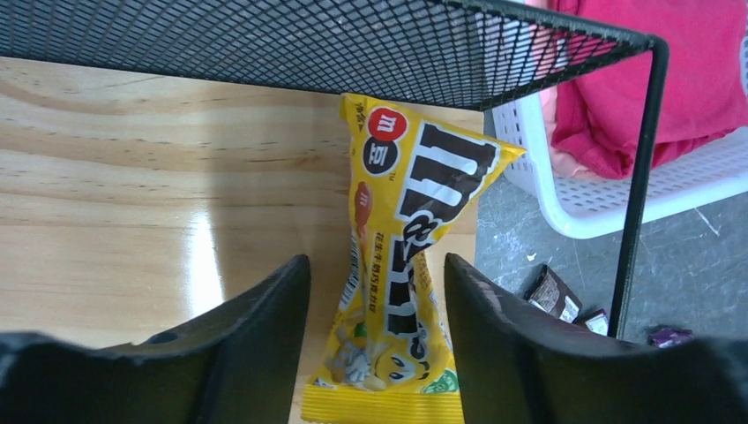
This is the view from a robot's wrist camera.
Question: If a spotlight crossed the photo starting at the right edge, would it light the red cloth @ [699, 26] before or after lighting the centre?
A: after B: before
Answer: B

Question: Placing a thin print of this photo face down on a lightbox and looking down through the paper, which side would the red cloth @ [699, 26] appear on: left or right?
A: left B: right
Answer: A

